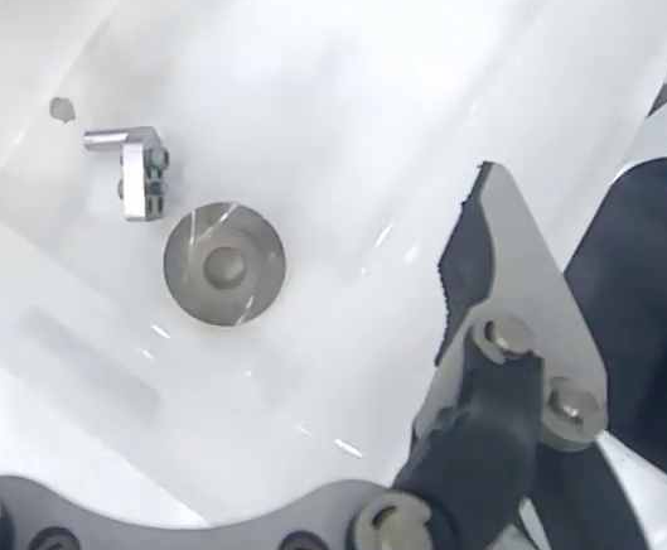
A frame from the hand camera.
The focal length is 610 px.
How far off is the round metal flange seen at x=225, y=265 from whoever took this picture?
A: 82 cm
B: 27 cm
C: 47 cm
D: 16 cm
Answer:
B: 27 cm
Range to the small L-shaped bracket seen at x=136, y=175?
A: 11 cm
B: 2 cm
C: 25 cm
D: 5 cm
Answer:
C: 25 cm
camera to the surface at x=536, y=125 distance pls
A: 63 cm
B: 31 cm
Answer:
B: 31 cm
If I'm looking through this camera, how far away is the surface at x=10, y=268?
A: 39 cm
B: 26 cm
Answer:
B: 26 cm
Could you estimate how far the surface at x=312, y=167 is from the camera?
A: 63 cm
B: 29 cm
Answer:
B: 29 cm
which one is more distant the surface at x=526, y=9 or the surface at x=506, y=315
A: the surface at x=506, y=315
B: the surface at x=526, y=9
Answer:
B: the surface at x=526, y=9
